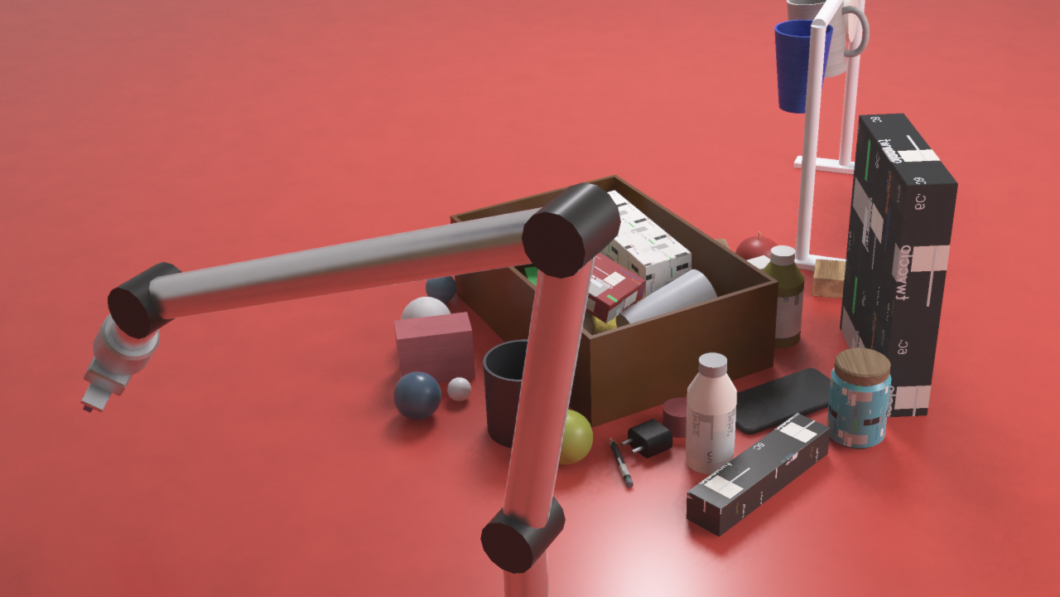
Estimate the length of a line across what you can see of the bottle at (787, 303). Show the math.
True size ≈ 13.3 cm
Edges: (778, 245), (794, 345)
Size in the image = sqrt((794 - 778)^2 + (345 - 245)^2) = 101 px
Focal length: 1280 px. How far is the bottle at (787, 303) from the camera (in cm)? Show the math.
Distance = focal length * true size / size in the image = 1280 * 13.3 / 101 = 168.6 cm
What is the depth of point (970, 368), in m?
1.570
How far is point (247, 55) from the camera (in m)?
2.767
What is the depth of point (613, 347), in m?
1.453
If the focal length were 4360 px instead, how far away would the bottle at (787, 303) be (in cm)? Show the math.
Distance = focal length * true size / size in the image = 4360 * 13.3 / 101 = 574.1 cm
